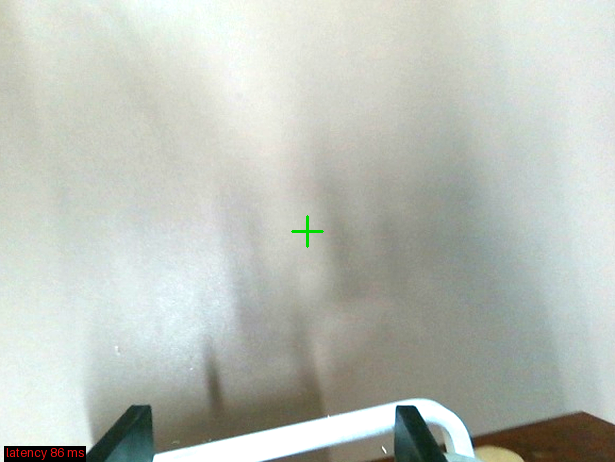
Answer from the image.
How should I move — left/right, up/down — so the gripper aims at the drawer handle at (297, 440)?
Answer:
Right 9 mm / down 18 mm
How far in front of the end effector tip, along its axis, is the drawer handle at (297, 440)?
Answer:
14 mm
